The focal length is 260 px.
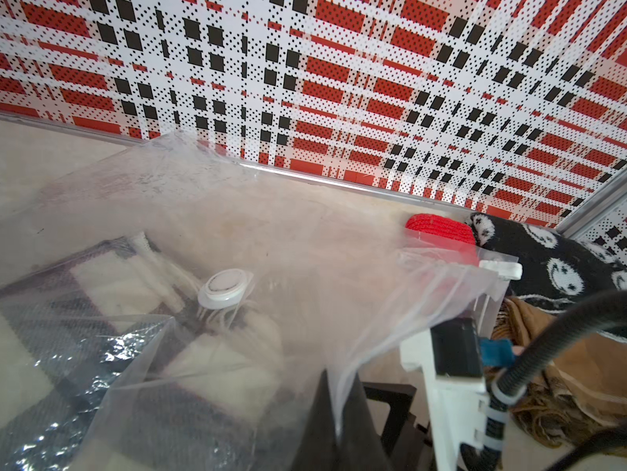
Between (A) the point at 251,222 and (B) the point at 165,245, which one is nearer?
(B) the point at 165,245

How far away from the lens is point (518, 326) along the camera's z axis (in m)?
0.329

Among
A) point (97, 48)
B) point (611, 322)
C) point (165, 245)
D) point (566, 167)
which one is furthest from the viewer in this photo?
point (566, 167)

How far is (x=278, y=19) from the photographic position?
1.233 ft

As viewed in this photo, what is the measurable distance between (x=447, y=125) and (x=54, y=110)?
2.226ft

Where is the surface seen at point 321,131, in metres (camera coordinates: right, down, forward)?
(0.016, -0.183, 0.496)

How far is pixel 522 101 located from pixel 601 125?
185 millimetres

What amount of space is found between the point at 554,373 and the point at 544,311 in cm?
13.7

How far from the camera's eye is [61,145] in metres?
0.421

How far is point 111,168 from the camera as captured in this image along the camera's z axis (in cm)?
41.7

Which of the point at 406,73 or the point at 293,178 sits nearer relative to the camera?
the point at 406,73

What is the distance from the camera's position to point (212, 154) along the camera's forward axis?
1.612 ft

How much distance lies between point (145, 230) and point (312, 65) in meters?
0.332

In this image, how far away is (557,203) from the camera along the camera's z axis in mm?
595

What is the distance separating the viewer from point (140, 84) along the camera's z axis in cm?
44.1

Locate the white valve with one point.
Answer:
(224,289)

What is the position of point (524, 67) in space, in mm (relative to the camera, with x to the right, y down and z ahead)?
(348, -259, 401)

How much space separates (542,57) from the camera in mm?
390
